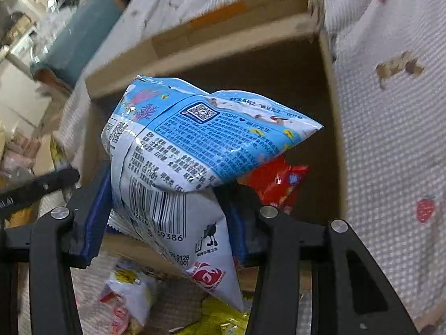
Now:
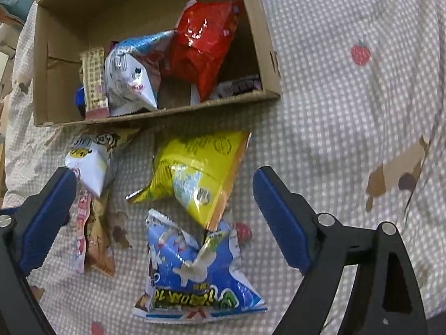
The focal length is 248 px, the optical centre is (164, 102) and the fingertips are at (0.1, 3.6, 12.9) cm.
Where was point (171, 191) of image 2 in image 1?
out of view
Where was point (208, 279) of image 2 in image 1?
out of view
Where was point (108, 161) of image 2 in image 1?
[155, 293]
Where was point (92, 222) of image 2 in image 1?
[127, 333]
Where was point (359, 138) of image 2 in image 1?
[401, 303]
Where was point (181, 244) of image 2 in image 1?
out of view
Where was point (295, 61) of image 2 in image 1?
[362, 214]
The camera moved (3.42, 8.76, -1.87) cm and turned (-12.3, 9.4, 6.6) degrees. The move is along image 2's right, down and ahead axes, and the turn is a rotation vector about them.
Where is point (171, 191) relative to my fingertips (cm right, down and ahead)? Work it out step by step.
Match in image 1: out of view, so can't triangulate
Estimated depth ≈ 19.6 cm
Right of the camera ≈ 0.6 cm
Down from the camera ≈ 7.3 cm
Offset = (right, down, depth) − fingertips = (0.6, 7.3, 19.6) − (0.1, 3.6, 12.9) = (0.5, 3.7, 6.7) cm
If I closed now, would that point be between the fingertips? no
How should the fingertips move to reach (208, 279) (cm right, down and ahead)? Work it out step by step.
Match in image 1: out of view, so can't triangulate
Estimated depth ≈ 14.2 cm
Right of the camera ≈ 3.1 cm
Down from the camera ≈ 12.6 cm
Offset = (right, down, depth) − fingertips = (3.1, 12.6, 14.2) − (0.1, 3.6, 12.9) = (3.0, 9.0, 1.3) cm
If I closed now, would that point be between the fingertips? no
